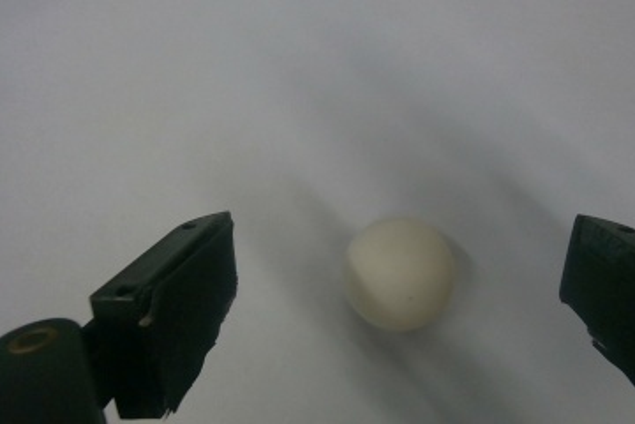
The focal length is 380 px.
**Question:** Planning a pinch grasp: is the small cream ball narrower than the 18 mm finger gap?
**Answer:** no

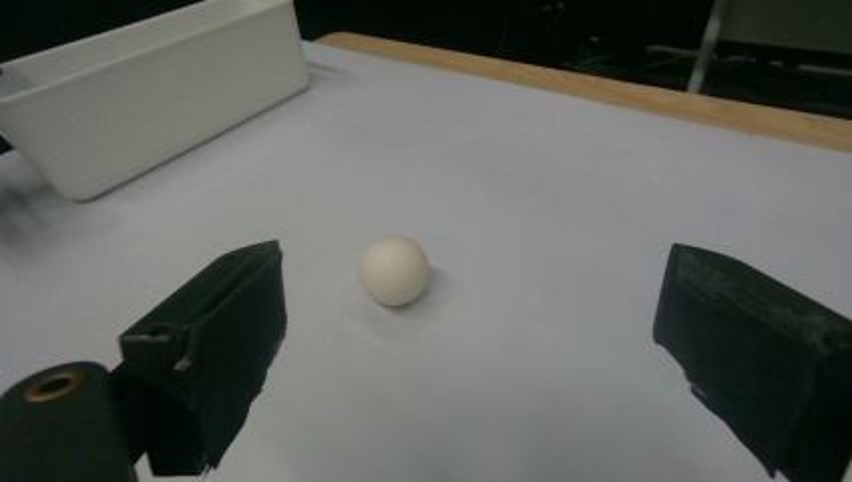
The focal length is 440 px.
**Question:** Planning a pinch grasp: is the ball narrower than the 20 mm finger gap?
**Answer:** no

